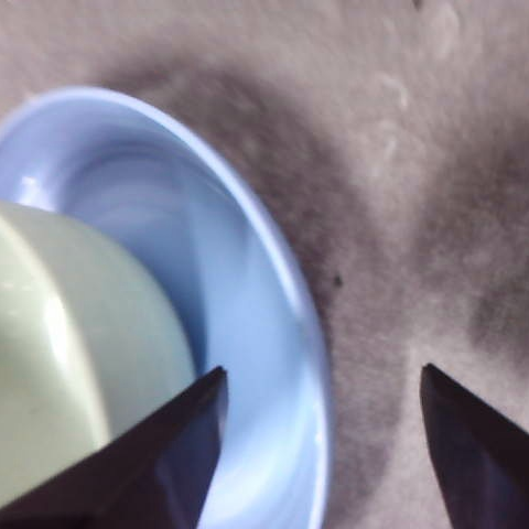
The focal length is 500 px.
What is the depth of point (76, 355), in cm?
12.4
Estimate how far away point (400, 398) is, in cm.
14.5
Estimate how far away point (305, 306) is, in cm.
14.8
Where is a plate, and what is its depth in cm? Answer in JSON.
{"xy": [237, 287], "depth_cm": 16.5}
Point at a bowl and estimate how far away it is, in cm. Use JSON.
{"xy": [38, 365], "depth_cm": 20.3}
